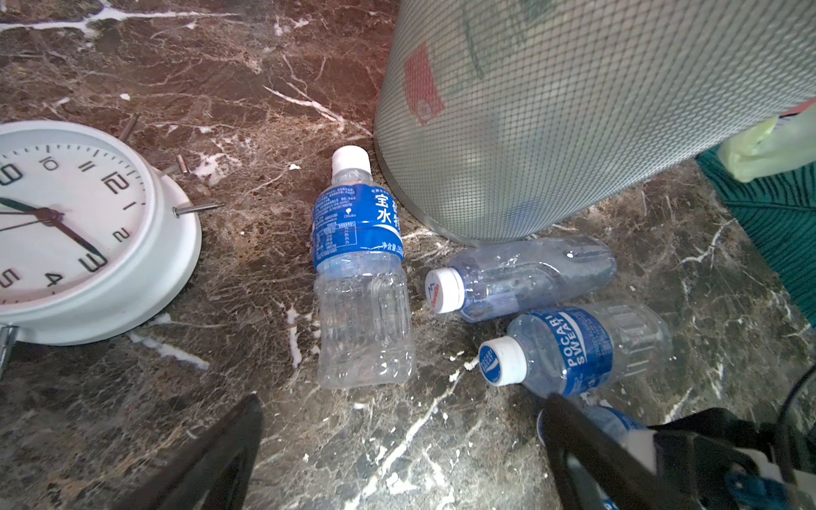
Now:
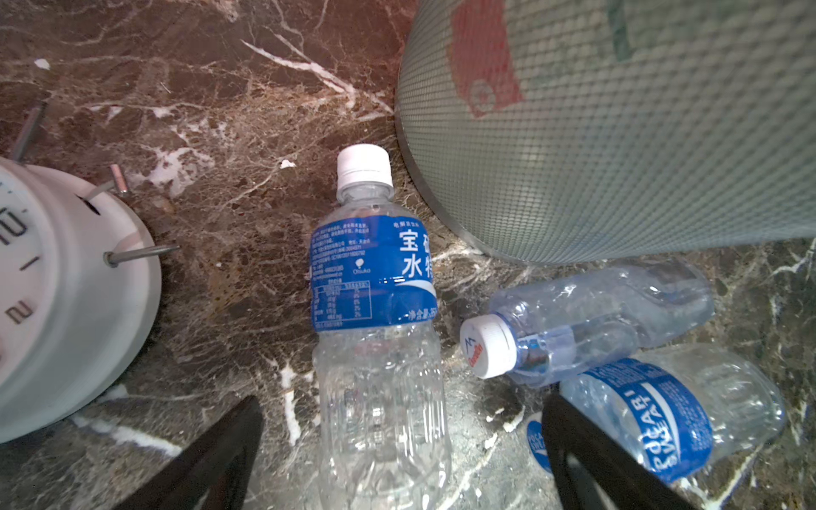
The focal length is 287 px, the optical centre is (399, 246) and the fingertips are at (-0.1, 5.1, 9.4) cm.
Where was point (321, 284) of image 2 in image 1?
[322, 229]
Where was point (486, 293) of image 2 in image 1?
[446, 264]
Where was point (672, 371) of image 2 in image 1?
[585, 309]
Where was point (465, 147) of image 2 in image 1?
[418, 149]
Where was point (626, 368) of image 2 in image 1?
[551, 307]
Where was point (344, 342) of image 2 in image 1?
[338, 263]
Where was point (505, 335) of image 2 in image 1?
[456, 277]
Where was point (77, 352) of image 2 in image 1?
[151, 269]
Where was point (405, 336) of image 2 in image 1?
[380, 260]
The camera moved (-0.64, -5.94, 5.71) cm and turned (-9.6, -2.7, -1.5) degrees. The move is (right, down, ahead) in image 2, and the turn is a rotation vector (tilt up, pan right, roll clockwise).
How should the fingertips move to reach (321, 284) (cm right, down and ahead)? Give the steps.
Match in image 1: (322, 229)
Lens distortion: small
Without the rotation = (322, 229) rotated by (9.6, 2.7, 1.5) degrees = (336, 178)
Parallax in y = 178 - 284 = -106 px
Pixels from centre = 178 - 246 = -68 px
Depth = (focal length * move down - pixels from centre * move ahead) / parallax = (287 * (-5.94) - (-68) * 5.71) / (-106) = (-1704.78 - (-388.28)) / (-106) = -1316.5 / (-106) = 12.4 cm
Right of the camera = (x - centre x) * depth / focal length = (321 - 399) * 12.4 / 287 = -3.4 cm
Down from the camera = (y - centre y) * depth / focal length = (284 - 246) * 12.4 / 287 = 1.6 cm
Offset = (right, down, depth) - fingertips = (-3.4, 1.6, 12.4) - (-0.1, 5.1, 9.4) = (-3.3, -3.5, 3.0) cm
Between the fingers? no
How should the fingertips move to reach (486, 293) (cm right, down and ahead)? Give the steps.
Match in image 1: (446, 264)
Lens distortion: small
Without the rotation = (446, 264) rotated by (9.6, 2.7, 1.5) degrees = (460, 217)
Parallax in y = 217 - 293 = -76 px
Pixels from centre = 217 - 246 = -29 px
Depth = (focal length * move down - pixels from centre * move ahead) / parallax = (287 * (-5.94) - (-29) * 5.71) / (-76) = (-1704.78 - (-165.59)) / (-76) = -1539.19 / (-76) = 20.3 cm
Right of the camera: about 6.2 cm
Down from the camera: about 3.1 cm
Offset = (right, down, depth) - fingertips = (6.2, 3.1, 20.3) - (-0.1, 5.1, 9.4) = (6.3, -2.0, 10.9) cm
Between the fingers? no
